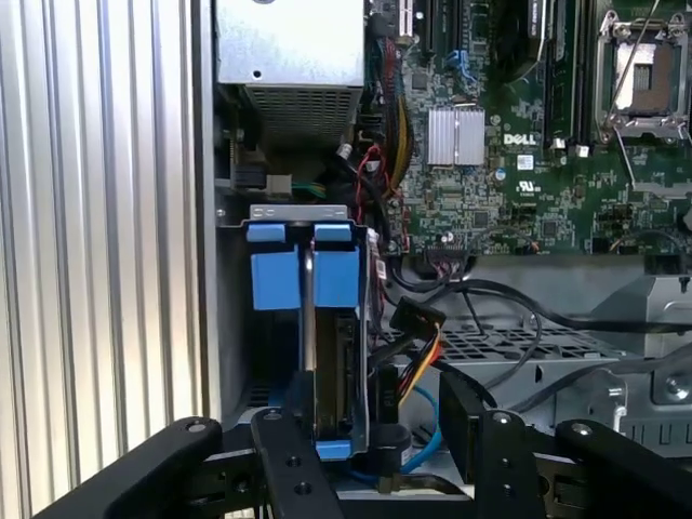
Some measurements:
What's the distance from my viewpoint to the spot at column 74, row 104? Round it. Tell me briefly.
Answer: Roughly 34 cm from the viewpoint.
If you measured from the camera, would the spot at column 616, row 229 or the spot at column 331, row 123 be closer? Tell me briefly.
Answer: It looks like the spot at column 331, row 123 is nearer.
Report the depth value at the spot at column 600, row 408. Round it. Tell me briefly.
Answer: 22 cm or so.
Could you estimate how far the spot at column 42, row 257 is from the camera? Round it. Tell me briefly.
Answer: Roughly 35 cm from the viewpoint.
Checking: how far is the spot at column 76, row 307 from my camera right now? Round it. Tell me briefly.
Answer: 35 cm or so.
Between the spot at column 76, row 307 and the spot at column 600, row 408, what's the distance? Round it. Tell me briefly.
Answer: They're about 39 cm apart.
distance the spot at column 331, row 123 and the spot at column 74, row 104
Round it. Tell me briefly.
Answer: Close to 23 cm.
